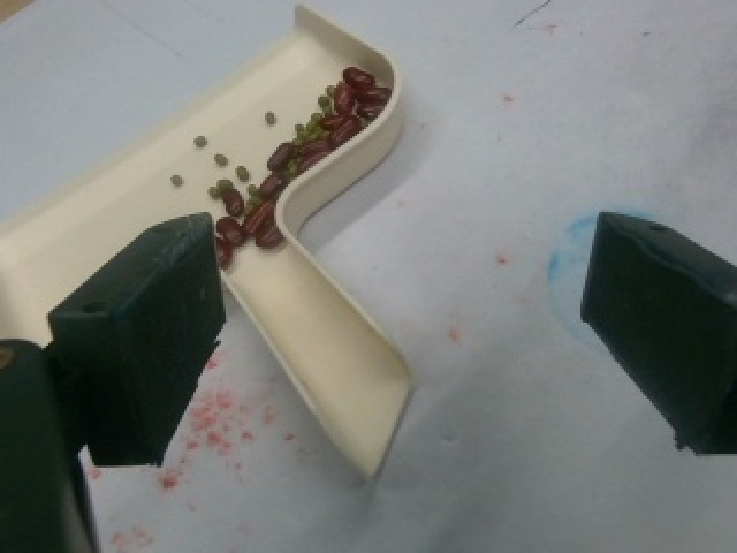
Q1. Could you estimate how far the bean-laden dustpan @ (x=118, y=201) is from the camera, in centimetres? Format: JSON
A1. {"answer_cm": 21.4}

Q2. What distance separates the spot at (x=374, y=208) from the bean-laden dustpan @ (x=118, y=201), in centimetres? Format: JSON
A2. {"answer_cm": 11.4}

Q3. The spot at (x=67, y=61) is how far from the camera, in centimetres? Format: JSON
A3. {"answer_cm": 28.5}

